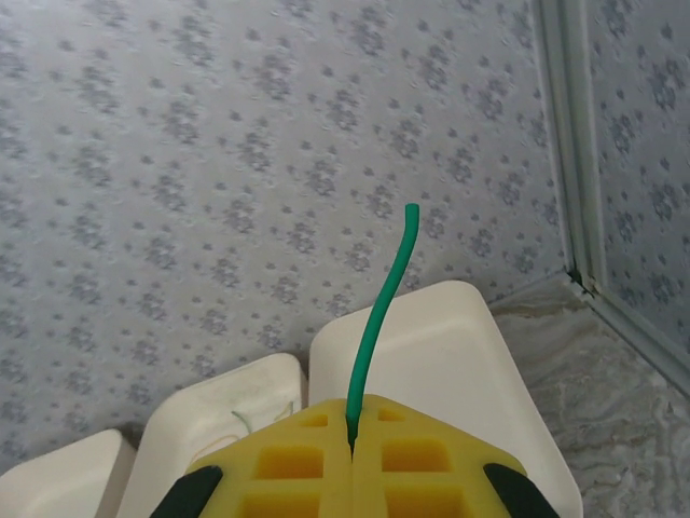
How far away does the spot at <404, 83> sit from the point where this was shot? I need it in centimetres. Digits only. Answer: 49.1
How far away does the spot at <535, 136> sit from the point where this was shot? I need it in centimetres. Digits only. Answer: 55.0
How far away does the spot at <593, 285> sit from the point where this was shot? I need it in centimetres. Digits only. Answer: 63.3
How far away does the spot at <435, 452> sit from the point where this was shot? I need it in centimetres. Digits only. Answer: 7.1
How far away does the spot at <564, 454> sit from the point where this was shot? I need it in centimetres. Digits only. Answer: 44.7
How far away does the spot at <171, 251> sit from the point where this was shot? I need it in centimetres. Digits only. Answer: 54.9
